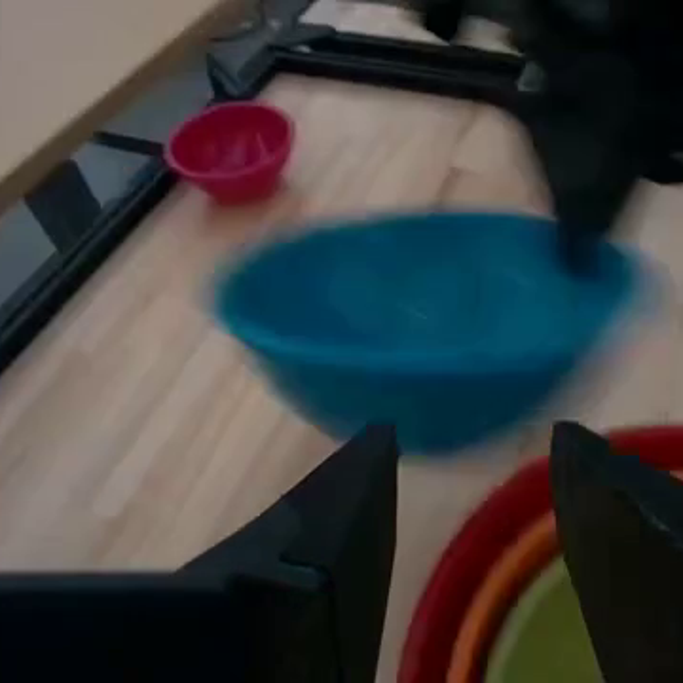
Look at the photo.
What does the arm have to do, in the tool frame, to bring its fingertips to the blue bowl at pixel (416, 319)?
Left by 17 millimetres; down by 23 millimetres; forward by 152 millimetres

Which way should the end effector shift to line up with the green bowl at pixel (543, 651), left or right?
Right

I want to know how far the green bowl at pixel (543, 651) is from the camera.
255 millimetres

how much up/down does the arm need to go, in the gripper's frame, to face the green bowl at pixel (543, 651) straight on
Down by 151 millimetres

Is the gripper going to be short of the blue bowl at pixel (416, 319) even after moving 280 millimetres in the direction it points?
No

